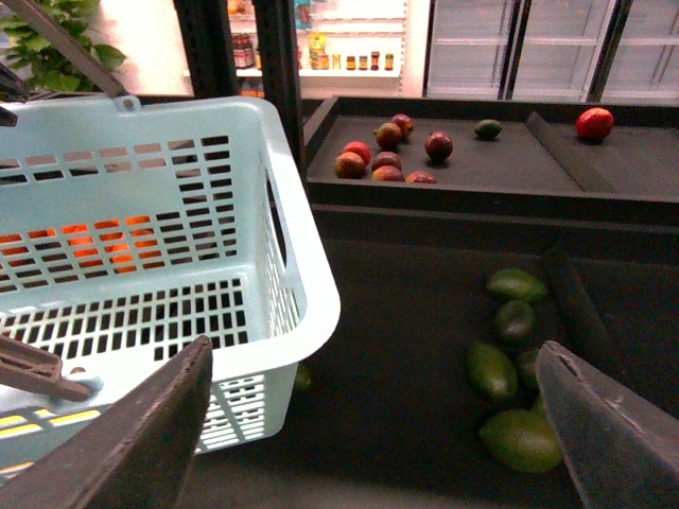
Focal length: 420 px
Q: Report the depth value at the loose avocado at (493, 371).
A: 53.6 cm
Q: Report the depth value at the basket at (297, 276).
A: 24.3 cm
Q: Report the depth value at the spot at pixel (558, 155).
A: 115.9 cm
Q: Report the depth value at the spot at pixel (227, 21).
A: 78.5 cm
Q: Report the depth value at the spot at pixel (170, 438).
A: 7.9 cm
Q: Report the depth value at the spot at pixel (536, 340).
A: 63.0 cm
